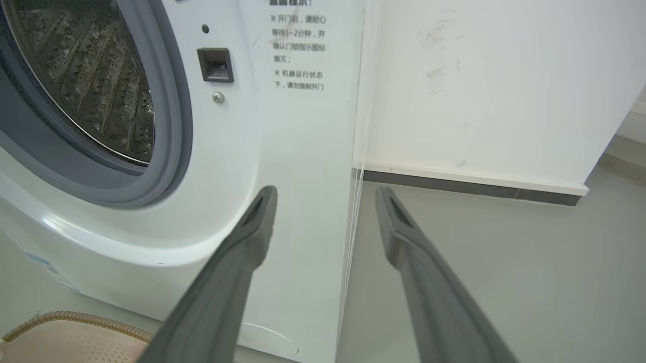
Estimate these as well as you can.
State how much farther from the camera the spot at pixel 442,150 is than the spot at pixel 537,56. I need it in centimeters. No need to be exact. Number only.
18
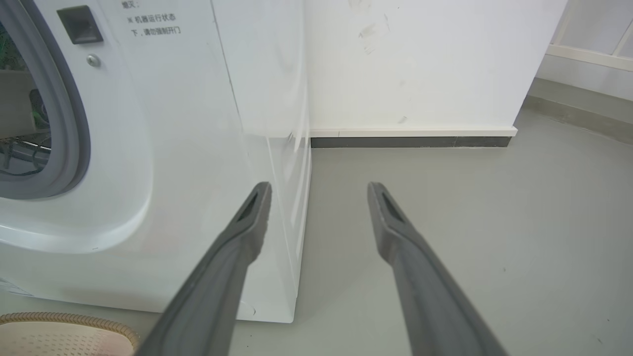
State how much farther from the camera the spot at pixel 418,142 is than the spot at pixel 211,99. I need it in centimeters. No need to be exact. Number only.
69
